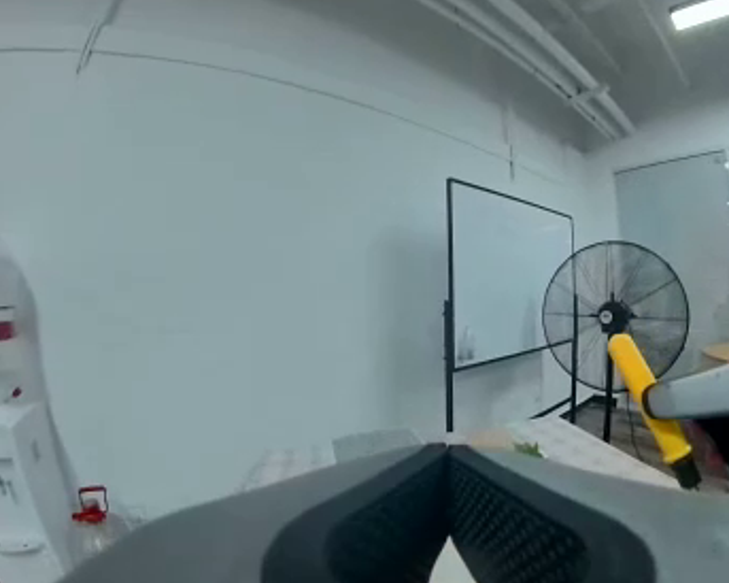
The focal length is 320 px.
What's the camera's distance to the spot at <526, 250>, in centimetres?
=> 154.0 cm
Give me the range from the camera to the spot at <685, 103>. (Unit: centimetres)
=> 157.9 cm
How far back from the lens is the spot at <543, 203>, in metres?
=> 2.065 m
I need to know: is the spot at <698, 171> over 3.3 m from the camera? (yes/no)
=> No
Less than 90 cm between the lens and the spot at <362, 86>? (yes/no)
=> No
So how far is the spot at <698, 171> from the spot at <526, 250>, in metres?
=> 1.873 m
